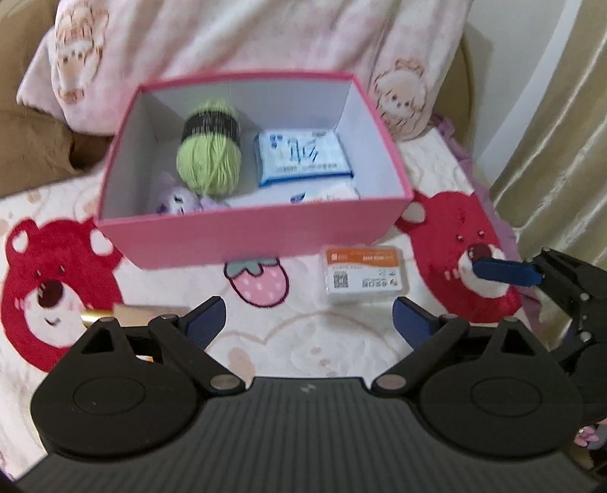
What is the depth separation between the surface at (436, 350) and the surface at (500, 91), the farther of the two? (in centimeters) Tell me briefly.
Around 55.5 cm deeper.
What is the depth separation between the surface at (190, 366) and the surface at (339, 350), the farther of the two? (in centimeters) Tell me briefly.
Around 21.7 cm deeper.
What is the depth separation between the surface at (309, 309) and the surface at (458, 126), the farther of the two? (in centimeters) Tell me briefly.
Around 34.2 cm deeper.
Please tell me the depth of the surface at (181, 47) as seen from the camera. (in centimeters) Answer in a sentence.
It's roughly 27.8 cm from the lens.
